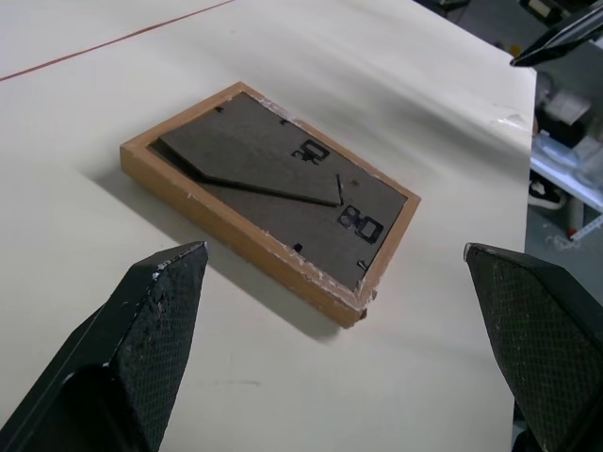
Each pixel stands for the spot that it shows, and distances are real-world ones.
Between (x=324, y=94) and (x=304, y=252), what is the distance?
20.5 cm

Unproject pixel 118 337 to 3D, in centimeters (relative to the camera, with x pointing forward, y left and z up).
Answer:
(5.8, 2.9, -1.7)

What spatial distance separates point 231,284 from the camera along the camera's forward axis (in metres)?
0.199

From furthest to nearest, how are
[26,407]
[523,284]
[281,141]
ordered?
[281,141] → [523,284] → [26,407]

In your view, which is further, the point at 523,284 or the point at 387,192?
the point at 387,192

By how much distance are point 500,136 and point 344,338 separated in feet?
1.158

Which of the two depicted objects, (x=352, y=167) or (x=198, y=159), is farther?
(x=352, y=167)

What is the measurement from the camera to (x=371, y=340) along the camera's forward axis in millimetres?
206

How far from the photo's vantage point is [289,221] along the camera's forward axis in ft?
0.710

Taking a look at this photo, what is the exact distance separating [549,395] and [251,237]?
0.496 ft

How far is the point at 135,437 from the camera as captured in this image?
0.201 feet

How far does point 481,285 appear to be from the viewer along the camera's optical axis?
0.308 feet

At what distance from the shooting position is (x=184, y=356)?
8.1cm

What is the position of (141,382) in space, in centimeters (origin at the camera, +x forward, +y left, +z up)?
(6.2, 2.7, -2.6)

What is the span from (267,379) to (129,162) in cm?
13.6

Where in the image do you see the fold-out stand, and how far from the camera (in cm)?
[253,174], 22.4 cm

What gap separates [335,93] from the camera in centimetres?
36.1

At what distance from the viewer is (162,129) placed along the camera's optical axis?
22.1 cm
